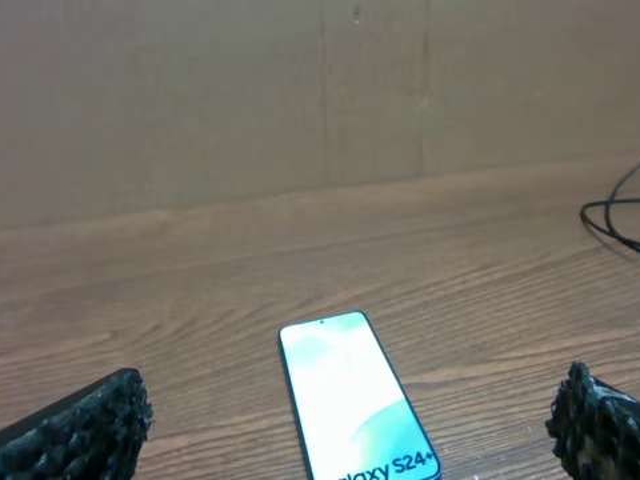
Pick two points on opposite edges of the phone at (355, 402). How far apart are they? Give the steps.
Actual size ≈ 7.3 cm
Endpoints: (297, 416), (404, 392)
Size in the image = √((404 - 297)² + (416 - 392)²) = 110 px
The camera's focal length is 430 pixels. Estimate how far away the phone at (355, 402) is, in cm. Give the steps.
Depth = focal length · actual size / size in the image = 430 · 7.3 / 110 = 28.5 cm
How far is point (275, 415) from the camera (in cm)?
29.4
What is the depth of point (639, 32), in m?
0.668
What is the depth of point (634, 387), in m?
0.310
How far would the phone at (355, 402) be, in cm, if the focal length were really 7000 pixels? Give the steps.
Depth = focal length · actual size / size in the image = 7000 · 7.3 / 110 = 464.5 cm
